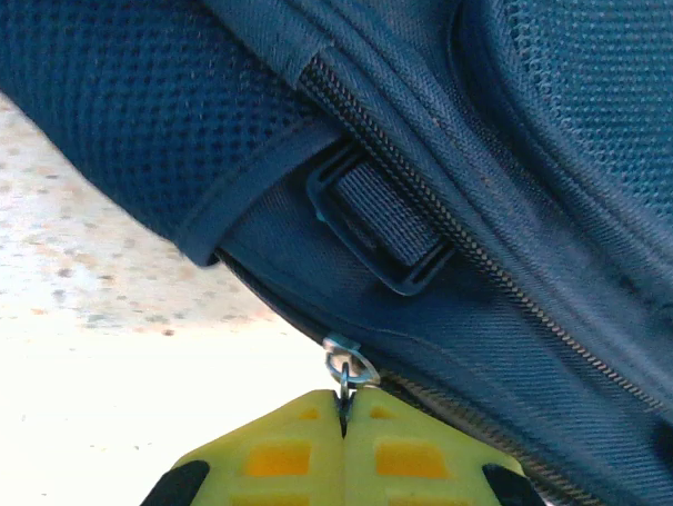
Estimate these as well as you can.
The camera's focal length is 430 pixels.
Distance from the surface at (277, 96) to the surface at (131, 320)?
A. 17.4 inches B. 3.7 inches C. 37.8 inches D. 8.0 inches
B
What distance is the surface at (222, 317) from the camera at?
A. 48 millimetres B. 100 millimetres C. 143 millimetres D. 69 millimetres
C
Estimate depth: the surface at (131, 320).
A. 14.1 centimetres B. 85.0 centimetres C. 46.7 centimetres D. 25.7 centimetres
A
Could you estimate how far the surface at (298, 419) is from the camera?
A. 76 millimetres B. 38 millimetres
A
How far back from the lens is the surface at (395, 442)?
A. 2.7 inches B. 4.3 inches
A
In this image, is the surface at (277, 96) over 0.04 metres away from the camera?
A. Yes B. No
A
